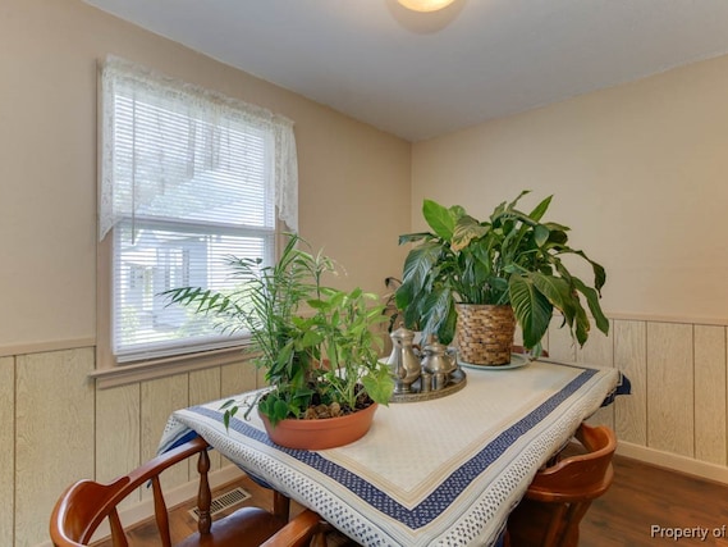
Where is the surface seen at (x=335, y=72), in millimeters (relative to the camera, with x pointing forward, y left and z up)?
(2283, 163, 1187)

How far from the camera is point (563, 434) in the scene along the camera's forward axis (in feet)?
3.35

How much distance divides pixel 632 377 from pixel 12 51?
349cm

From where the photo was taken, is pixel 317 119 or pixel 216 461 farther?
pixel 317 119

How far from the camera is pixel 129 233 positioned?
72.5 inches

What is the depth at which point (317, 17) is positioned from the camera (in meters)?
1.79

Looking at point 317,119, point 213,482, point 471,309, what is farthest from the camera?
point 317,119

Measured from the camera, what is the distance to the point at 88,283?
174 centimetres

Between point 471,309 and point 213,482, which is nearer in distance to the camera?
point 471,309

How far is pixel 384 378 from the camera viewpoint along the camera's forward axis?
0.95 metres

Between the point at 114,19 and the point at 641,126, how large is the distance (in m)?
2.88

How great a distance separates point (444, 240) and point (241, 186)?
4.24 ft

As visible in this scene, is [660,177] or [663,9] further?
[660,177]

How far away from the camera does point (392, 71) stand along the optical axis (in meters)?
2.26

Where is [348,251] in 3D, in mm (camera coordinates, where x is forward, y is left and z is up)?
(2908, 111, 164)

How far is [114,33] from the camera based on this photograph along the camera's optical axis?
1804 millimetres

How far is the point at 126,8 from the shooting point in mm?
1754

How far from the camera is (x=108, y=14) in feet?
5.85

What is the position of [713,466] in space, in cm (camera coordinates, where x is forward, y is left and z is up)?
(207, -194, -107)

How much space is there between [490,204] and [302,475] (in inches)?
102

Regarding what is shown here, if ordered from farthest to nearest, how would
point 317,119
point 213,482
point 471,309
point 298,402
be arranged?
point 317,119, point 213,482, point 471,309, point 298,402

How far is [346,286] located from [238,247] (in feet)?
2.97

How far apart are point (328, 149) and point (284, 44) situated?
2.70 ft
